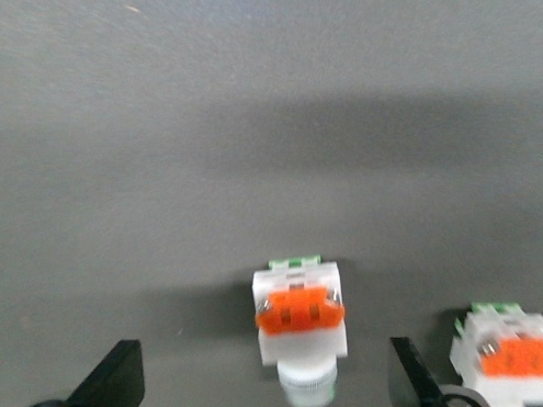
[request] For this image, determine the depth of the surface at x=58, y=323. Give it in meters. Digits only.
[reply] 0.209
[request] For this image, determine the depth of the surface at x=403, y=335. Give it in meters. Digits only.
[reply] 0.207
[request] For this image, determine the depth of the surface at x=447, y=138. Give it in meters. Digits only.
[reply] 0.174
